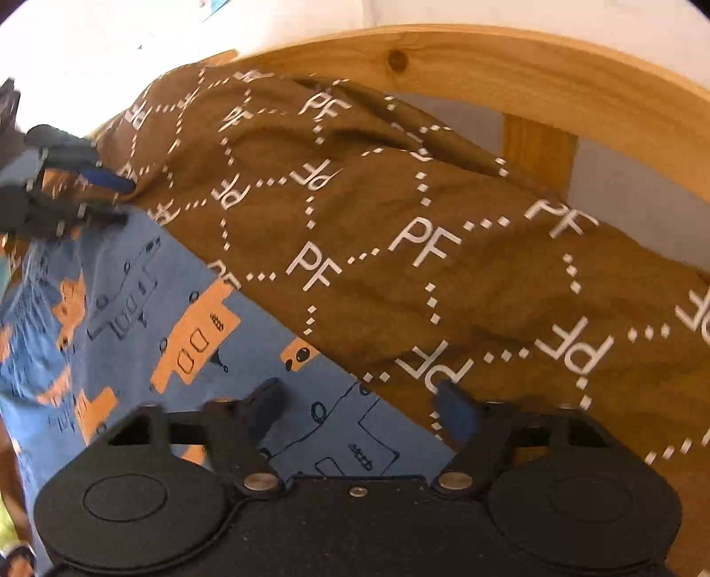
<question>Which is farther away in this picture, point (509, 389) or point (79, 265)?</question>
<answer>point (79, 265)</answer>
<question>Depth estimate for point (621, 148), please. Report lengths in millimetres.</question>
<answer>131 mm</answer>
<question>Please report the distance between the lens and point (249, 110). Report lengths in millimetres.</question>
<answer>220 mm</answer>
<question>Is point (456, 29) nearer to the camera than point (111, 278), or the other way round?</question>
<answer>point (456, 29)</answer>
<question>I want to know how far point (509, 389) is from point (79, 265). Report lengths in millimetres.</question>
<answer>352 mm</answer>
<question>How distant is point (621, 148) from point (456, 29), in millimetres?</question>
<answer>134 mm</answer>
